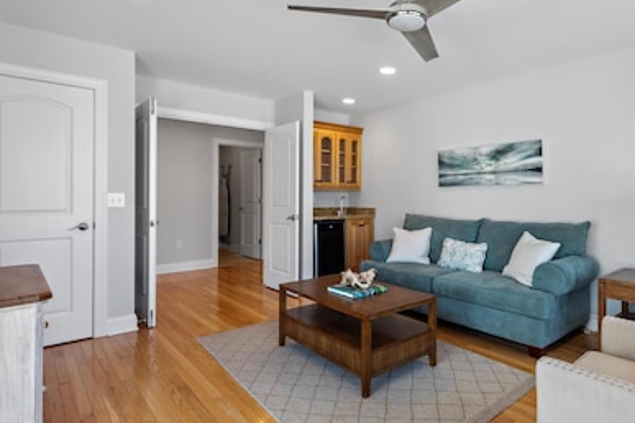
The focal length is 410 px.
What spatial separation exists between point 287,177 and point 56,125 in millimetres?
2104

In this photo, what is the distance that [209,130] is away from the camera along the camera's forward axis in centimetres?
669

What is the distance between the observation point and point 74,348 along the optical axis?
3380 millimetres

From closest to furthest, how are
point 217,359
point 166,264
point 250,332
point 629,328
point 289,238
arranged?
point 629,328 < point 217,359 < point 250,332 < point 289,238 < point 166,264

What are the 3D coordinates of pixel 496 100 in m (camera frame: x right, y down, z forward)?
(1.82, -1.12, 3.88)

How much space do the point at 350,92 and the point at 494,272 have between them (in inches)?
99.2

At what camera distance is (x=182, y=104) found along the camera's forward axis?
459 cm

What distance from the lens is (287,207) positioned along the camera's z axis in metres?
4.80

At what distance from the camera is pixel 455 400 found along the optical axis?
224cm

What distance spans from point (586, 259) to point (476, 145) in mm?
1605

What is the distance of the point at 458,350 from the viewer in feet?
9.64

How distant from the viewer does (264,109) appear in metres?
5.15

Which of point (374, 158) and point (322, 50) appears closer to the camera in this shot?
point (322, 50)

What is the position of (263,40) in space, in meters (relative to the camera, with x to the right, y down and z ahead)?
(-0.37, -1.30, 3.18)

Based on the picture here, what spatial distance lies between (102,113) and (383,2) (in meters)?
2.38

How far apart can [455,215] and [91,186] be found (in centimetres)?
337

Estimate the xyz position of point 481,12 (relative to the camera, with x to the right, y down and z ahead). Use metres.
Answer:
(1.04, -1.26, 2.43)

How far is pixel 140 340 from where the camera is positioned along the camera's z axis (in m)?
3.50

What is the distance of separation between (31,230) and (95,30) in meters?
1.51

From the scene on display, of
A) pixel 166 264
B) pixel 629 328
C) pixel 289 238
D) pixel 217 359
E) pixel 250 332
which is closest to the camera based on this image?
pixel 629 328

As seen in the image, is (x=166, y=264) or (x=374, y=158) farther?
(x=166, y=264)

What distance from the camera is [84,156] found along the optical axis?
11.5ft

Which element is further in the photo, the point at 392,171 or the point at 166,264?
the point at 166,264
